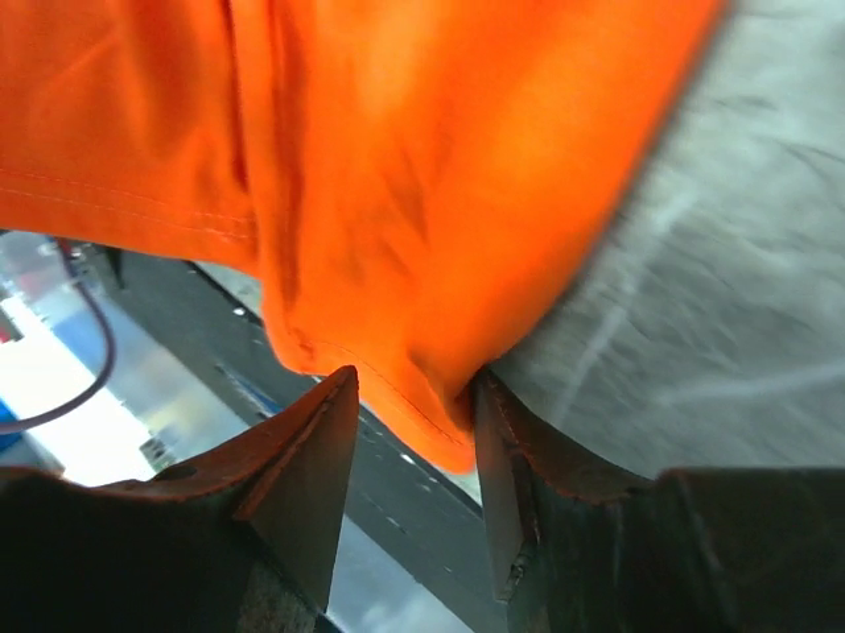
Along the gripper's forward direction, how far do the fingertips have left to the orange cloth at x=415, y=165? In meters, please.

0.015

